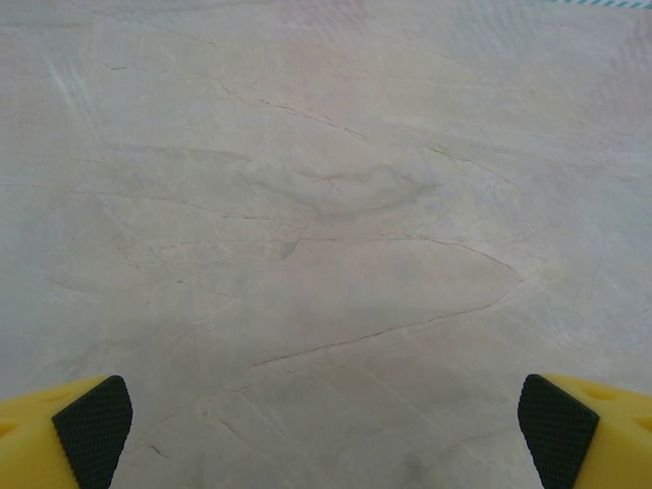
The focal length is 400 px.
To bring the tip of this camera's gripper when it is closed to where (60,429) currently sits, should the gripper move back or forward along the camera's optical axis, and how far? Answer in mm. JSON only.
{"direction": "back", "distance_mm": 23}

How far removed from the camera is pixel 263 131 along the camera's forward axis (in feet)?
0.73

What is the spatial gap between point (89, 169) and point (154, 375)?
117mm

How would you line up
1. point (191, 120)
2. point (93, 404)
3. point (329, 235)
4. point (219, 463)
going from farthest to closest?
point (191, 120) > point (329, 235) > point (219, 463) > point (93, 404)

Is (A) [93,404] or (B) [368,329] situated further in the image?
(B) [368,329]

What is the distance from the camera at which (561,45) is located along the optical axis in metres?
0.30

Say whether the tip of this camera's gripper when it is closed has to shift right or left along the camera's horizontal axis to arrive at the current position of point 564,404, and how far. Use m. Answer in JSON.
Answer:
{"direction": "right", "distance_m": 0.047}

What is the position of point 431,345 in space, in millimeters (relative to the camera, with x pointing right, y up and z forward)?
(42, -38, 153)

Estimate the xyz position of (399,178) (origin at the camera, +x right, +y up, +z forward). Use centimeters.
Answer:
(4.1, 3.4, 20.5)

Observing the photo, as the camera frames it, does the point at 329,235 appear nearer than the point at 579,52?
Yes

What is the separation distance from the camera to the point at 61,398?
0.08 meters

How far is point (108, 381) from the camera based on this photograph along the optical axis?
3.37 inches

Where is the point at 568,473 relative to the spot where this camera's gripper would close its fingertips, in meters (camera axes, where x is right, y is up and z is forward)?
(0.047, -0.009, -0.017)

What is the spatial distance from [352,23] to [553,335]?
0.26m

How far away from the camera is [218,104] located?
9.20 inches

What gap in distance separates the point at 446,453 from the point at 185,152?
0.18 meters

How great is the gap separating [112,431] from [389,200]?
0.15 meters

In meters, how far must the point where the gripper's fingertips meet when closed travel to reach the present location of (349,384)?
0.05

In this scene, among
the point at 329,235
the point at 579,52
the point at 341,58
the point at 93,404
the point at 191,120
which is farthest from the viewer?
the point at 579,52

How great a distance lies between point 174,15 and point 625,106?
12.39 inches

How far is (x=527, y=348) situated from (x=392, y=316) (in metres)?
0.05

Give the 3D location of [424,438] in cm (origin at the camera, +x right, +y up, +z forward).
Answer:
(3.5, -6.4, 13.3)

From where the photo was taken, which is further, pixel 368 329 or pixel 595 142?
pixel 595 142

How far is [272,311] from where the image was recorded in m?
0.16

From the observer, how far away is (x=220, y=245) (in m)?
0.17

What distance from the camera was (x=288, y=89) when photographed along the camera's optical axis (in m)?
0.25

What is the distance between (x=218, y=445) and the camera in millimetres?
129
